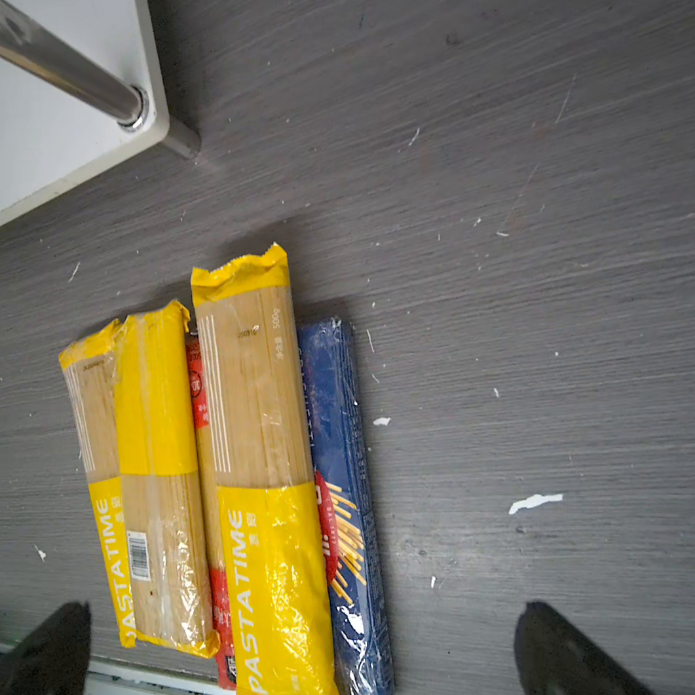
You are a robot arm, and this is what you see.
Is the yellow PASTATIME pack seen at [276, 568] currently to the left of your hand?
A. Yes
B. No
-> A
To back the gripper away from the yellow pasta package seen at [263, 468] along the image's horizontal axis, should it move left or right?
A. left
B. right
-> B
